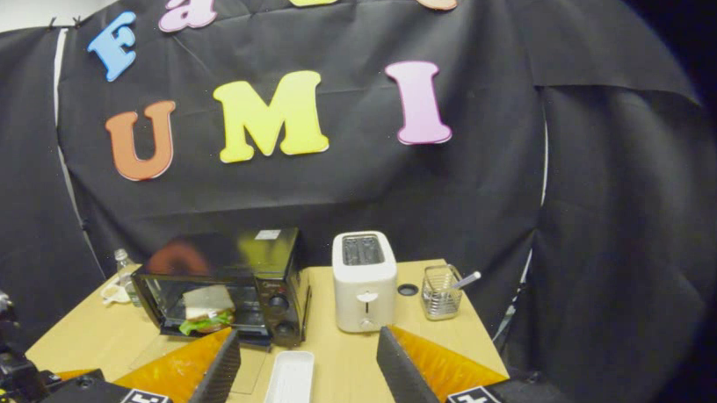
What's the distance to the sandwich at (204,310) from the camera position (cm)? About 46.7cm
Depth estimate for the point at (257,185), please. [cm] About 84.9cm
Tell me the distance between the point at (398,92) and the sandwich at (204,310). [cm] About 83.1cm
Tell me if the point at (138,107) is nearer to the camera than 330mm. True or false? False
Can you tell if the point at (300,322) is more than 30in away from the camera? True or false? False
